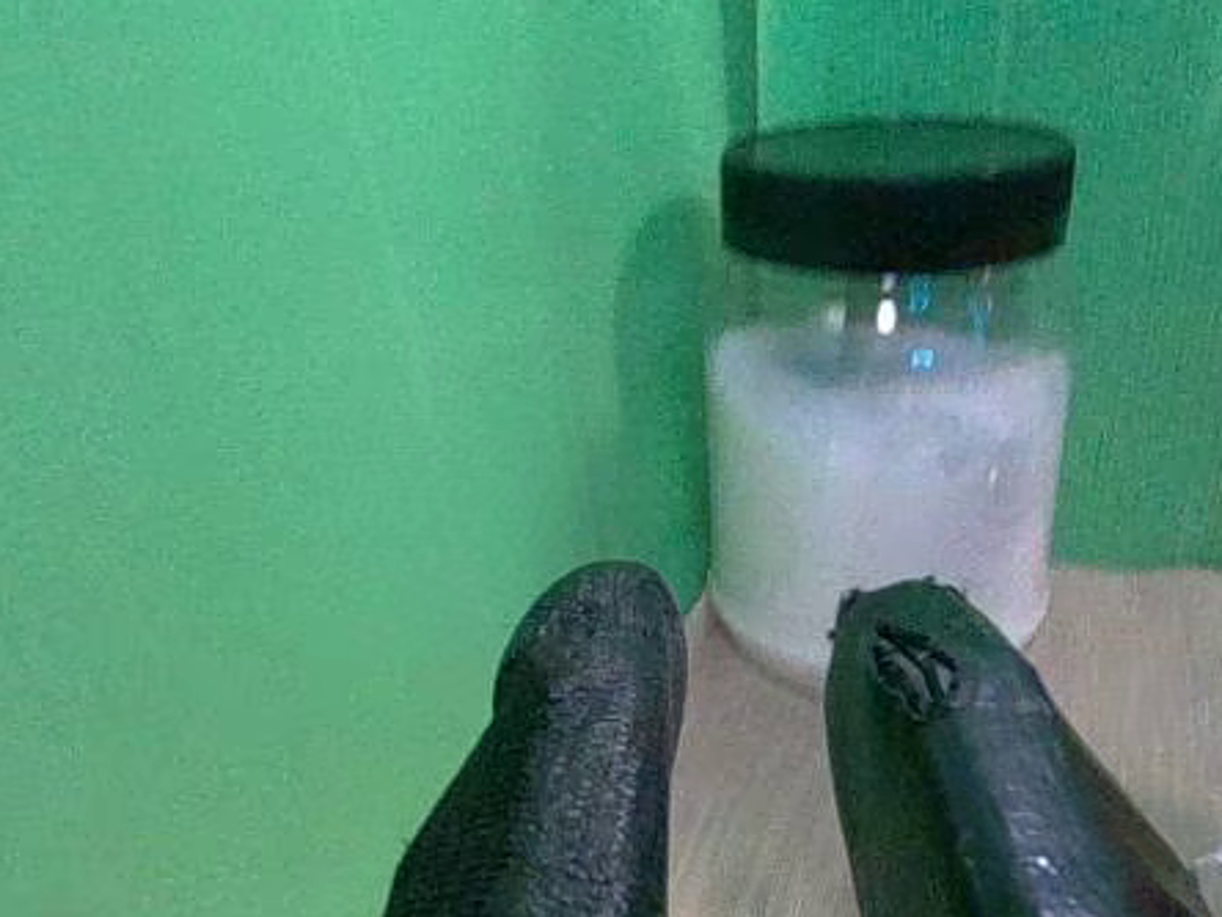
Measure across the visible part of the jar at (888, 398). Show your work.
True size: about 10.8 cm
Endpoints: (707, 396), (1065, 401)
Apparent size = sqrt((1065 - 707)^2 + (401 - 396)^2) = 358 px
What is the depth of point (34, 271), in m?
0.16
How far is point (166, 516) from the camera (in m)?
0.19
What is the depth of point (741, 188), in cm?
30.1
